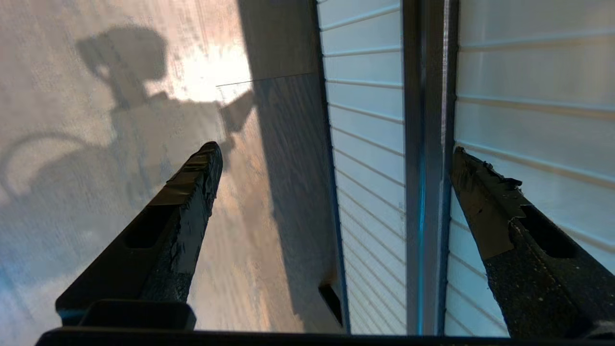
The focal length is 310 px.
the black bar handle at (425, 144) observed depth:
15.0 cm
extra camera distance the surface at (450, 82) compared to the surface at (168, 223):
5.2 cm
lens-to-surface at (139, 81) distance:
32.6 cm
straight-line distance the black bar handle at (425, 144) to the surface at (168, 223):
11.9 cm
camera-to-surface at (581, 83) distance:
9.4 cm
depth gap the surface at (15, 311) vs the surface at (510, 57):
23.6 cm
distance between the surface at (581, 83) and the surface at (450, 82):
4.8 cm
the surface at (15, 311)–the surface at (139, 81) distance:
29.6 cm
